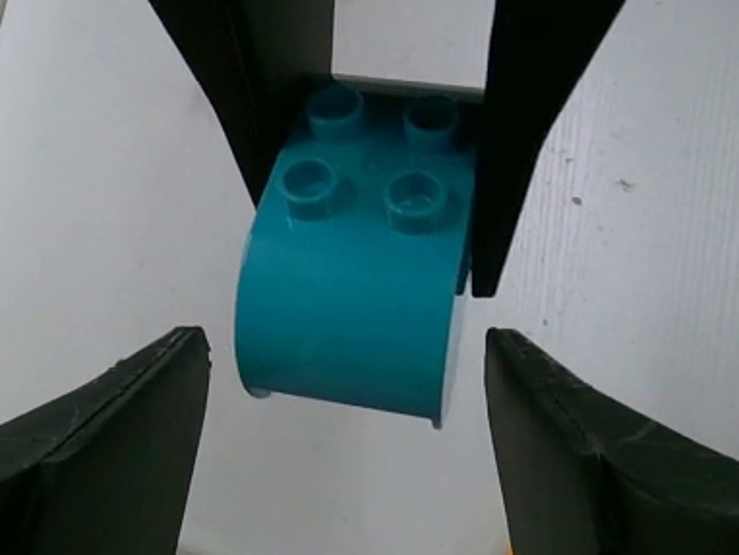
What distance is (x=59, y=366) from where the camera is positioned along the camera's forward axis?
53.6 centimetres

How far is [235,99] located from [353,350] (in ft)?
0.137

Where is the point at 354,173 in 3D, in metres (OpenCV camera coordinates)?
(-0.002, -0.016, 0.117)

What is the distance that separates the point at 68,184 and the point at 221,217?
0.464ft

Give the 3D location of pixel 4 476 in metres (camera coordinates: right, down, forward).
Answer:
(-0.038, 0.021, 0.078)

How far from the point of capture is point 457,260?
0.108 metres

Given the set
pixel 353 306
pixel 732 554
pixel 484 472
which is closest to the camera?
pixel 732 554

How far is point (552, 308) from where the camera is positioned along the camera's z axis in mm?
418

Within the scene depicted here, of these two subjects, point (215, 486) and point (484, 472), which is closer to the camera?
point (484, 472)

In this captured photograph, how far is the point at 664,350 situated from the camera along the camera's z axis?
0.393 m

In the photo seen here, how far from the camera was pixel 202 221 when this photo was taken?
0.515 m

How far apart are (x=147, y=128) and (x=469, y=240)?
18.61 inches

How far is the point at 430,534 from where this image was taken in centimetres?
41.9

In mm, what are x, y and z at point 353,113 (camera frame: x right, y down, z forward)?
(-3, -26, 121)

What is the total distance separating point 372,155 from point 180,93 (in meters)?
0.460

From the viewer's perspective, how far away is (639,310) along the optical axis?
15.80 inches

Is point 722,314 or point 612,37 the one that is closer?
point 722,314

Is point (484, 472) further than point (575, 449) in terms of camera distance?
Yes

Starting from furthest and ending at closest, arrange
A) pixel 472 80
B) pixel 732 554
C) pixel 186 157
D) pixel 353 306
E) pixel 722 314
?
pixel 186 157
pixel 472 80
pixel 722 314
pixel 353 306
pixel 732 554

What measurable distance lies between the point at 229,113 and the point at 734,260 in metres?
0.344

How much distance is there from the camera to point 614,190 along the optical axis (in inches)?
16.46

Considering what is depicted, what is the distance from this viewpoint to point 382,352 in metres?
0.110

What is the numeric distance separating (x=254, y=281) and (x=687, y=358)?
13.09 inches
